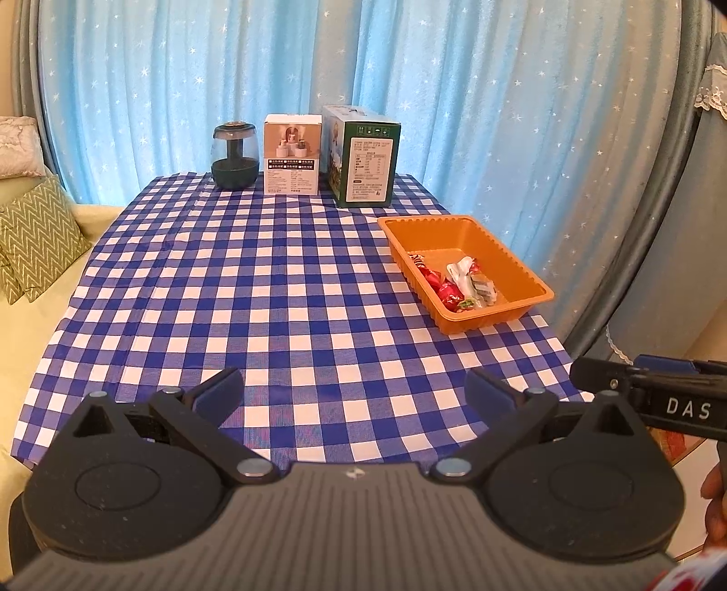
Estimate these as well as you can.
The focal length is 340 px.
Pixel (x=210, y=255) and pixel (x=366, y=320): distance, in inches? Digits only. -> 11.8
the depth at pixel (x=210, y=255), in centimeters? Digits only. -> 55.9
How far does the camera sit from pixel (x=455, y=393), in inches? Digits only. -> 15.4
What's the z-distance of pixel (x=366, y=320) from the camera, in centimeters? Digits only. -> 48.0
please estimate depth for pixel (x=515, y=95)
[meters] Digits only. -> 0.817
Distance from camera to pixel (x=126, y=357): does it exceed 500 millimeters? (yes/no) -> no
